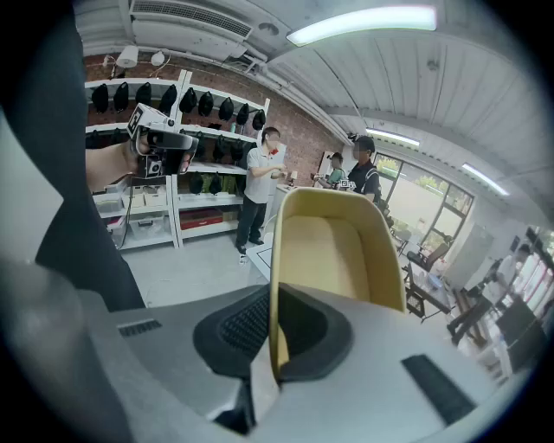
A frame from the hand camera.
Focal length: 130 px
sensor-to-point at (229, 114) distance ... 109 cm
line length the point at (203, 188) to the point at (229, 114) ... 94 cm
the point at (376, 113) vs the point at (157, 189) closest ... The point at (157, 189)
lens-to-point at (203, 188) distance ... 155 cm
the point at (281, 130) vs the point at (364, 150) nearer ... The point at (364, 150)
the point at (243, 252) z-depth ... 171 cm
